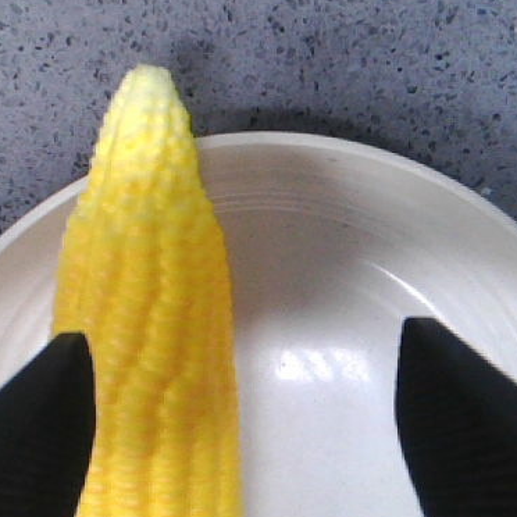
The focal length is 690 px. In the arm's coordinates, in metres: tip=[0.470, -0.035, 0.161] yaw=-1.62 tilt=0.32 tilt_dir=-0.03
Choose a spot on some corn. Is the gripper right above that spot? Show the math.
Corn: pixel (142, 271)
Where the gripper would land: (240, 311)
Gap right in the picture ~ -0.022 m
Gap up in the picture ~ 0.012 m
Picture right, in the arm's axes = (cos(yaw), sin(yaw)) = (cos(-1.62), sin(-1.62)) = (-0.049, -0.999)
Picture up, in the arm's axes = (-sin(yaw), cos(yaw)) = (0.999, -0.049)
Move = gap right * picture right + gap up * picture up = -0.022 * (-0.049, -0.999) + 0.012 * (0.999, -0.049) = (0.013, 0.021) m
New position = tip + move = (0.470, -0.035) + (0.013, 0.021) = (0.483, -0.014) m
Length of the move = sqrt(0.013**2 + 0.021**2) = 0.025 m
Lined up (within 0.02 m)? 0.025 >= 0.02, so no
